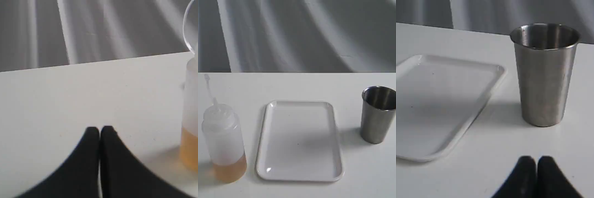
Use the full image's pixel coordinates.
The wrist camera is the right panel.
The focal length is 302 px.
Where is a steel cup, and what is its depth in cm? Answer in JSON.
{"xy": [543, 73], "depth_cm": 37.0}
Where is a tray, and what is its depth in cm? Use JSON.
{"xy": [407, 105], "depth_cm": 45.7}
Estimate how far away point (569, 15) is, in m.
1.130
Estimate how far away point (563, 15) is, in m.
1.132
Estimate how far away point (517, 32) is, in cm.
40.1
